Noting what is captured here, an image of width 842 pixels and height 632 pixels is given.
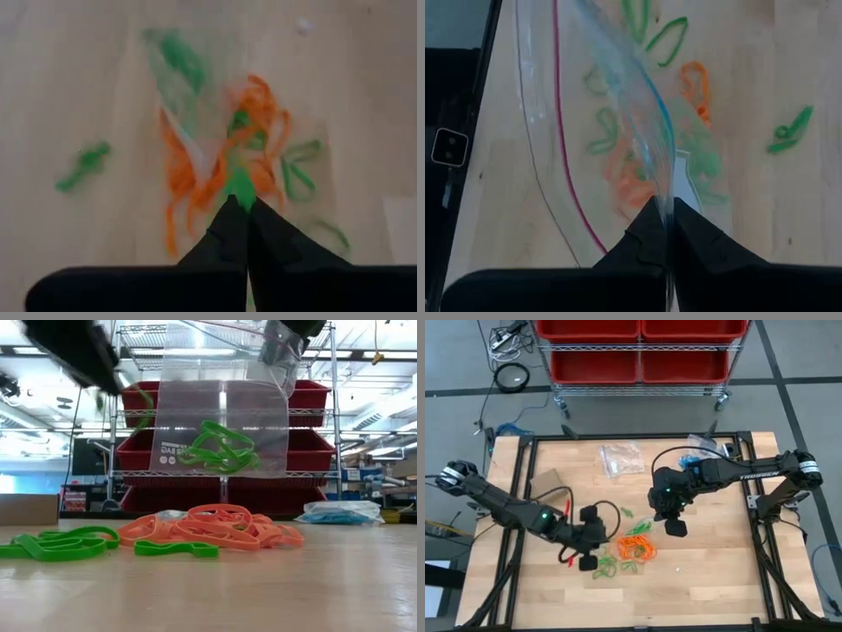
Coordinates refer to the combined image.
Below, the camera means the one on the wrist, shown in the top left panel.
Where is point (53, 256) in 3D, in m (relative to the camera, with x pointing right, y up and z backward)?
(-0.129, -0.084, -0.239)

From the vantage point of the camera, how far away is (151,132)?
0.28 m

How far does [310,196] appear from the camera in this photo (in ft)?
0.80

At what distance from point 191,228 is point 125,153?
9.5 centimetres

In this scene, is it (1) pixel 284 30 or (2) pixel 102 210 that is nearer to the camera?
(2) pixel 102 210

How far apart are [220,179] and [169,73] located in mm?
128

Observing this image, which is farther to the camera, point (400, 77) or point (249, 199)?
point (400, 77)

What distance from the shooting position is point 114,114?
284mm

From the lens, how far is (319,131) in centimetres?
26.7

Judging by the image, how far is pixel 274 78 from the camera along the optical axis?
0.951 ft

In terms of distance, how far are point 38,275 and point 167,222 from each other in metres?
0.11

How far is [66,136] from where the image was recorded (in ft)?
0.91

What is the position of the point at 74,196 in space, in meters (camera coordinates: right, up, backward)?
(-0.120, -0.036, -0.256)

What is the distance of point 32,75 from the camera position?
0.31 metres

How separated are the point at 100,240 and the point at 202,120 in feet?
0.46

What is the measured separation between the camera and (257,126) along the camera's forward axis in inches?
10.67
